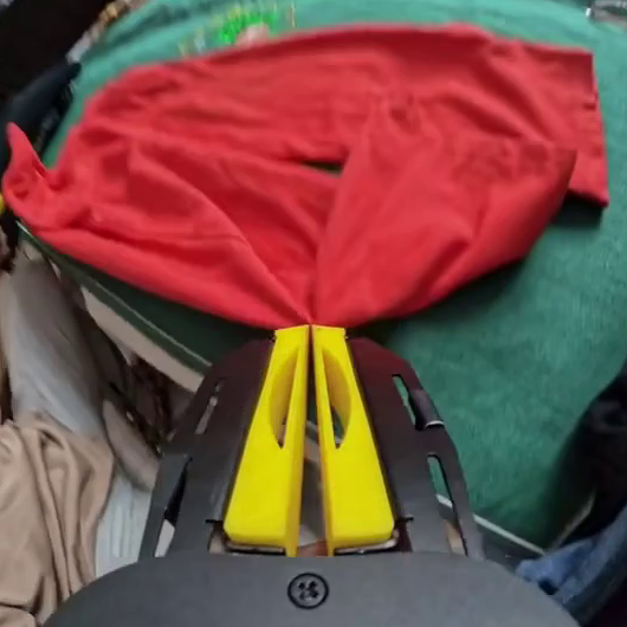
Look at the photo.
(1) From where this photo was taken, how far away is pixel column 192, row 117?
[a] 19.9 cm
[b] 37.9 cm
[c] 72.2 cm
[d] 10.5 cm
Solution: [b]
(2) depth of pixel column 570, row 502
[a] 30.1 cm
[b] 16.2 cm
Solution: [b]
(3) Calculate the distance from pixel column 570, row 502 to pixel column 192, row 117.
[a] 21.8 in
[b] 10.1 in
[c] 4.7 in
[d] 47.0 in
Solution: [a]
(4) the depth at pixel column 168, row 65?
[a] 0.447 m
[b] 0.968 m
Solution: [a]
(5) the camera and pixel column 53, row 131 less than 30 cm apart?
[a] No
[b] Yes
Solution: [a]
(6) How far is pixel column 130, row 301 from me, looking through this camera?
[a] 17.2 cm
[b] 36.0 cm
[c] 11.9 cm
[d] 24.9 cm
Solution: [b]
